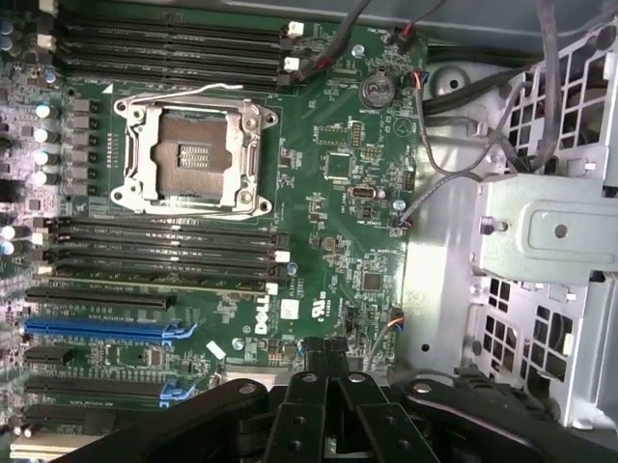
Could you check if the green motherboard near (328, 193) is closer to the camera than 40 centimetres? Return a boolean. True
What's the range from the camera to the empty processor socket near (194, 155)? It's about 24.2 centimetres away.
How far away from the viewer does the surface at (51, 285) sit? The surface at (51, 285) sits about 24.7 centimetres away.
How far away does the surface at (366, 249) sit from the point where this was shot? The depth is 25.2 centimetres.
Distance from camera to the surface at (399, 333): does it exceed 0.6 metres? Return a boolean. False
